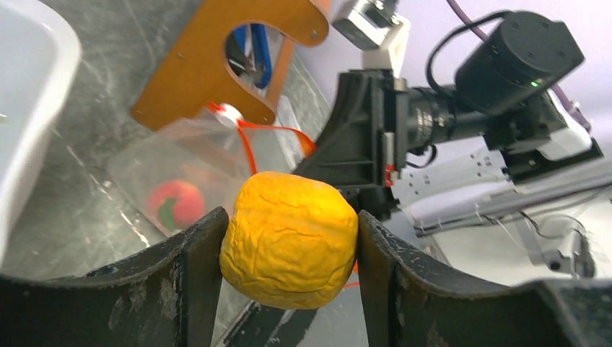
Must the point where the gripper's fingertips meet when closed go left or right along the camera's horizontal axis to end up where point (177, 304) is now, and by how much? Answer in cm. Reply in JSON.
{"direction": "left", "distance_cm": 2.7}

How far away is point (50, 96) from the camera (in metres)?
0.25

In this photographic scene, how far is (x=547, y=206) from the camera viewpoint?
74.6 centimetres

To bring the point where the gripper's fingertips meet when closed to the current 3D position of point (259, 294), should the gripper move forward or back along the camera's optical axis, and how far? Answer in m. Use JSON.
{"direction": "back", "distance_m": 0.035}

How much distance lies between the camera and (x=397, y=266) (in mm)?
79

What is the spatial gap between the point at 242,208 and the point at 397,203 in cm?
51.2

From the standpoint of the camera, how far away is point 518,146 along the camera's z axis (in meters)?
0.30

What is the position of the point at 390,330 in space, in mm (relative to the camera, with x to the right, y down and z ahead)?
(21, 39, 77)

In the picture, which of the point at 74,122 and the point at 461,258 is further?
the point at 461,258

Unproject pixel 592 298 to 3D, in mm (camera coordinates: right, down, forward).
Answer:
(31, 13, 33)

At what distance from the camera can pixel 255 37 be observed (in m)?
0.43

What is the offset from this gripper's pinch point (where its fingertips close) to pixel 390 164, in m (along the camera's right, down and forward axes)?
(0.080, -0.027, 0.119)

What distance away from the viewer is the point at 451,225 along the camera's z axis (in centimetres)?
87.8

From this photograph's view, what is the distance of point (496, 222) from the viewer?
0.82 metres

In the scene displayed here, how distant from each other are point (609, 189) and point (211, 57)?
2.718 ft

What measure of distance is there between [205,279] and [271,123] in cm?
33.0

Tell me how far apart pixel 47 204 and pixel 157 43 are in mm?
316

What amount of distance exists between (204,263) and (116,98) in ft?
1.44

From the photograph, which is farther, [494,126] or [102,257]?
[102,257]

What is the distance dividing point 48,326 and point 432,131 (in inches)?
11.13

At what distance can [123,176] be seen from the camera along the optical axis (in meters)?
0.41

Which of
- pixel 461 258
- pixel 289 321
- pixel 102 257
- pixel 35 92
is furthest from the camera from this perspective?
pixel 461 258

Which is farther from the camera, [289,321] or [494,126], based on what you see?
[289,321]

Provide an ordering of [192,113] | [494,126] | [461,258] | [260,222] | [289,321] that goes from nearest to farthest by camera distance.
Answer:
[260,222] → [494,126] → [192,113] → [289,321] → [461,258]

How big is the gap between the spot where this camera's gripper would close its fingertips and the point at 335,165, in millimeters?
131

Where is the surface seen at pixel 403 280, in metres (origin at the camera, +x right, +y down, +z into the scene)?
(0.022, 0.024, 0.071)

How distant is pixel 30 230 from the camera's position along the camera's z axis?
12.83 inches
